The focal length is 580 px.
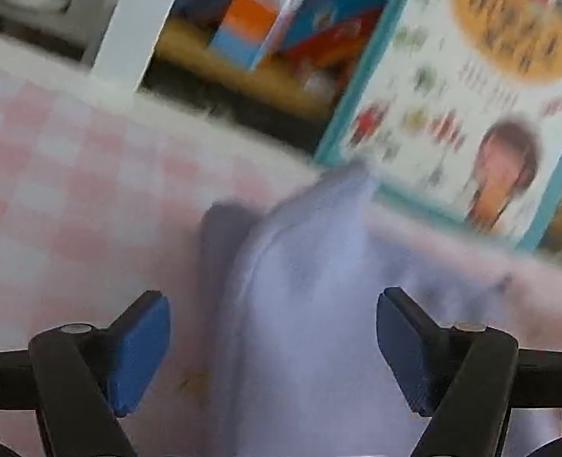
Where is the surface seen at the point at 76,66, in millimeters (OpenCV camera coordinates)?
(-159, -124, 417)

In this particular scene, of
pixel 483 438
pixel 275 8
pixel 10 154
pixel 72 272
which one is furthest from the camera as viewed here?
pixel 275 8

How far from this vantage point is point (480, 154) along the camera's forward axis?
49.3 cm

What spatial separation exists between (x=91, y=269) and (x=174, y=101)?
0.848 feet

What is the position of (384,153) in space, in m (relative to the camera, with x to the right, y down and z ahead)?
(0.086, -0.062, 0.474)

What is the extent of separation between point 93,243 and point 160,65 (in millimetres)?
279

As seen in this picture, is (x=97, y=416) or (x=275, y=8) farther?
(x=275, y=8)

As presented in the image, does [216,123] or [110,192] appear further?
[216,123]

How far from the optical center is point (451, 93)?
474 mm

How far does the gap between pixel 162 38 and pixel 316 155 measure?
0.157 metres

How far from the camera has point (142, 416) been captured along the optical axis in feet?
0.679

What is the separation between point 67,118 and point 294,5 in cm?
21.6

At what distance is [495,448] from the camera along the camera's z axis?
71mm

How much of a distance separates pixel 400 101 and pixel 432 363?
1.288 feet

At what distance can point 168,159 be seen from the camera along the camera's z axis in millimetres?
370

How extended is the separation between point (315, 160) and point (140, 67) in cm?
15.9

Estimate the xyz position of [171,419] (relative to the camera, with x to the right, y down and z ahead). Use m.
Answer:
(-0.042, 0.074, 0.212)

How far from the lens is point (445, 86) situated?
1.548ft

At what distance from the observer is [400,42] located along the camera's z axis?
455 mm

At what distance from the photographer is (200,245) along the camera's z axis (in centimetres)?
30.5

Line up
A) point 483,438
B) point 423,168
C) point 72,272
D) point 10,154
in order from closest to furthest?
point 483,438 < point 72,272 < point 10,154 < point 423,168

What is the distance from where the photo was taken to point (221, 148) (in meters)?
0.417

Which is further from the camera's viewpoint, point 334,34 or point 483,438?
point 334,34
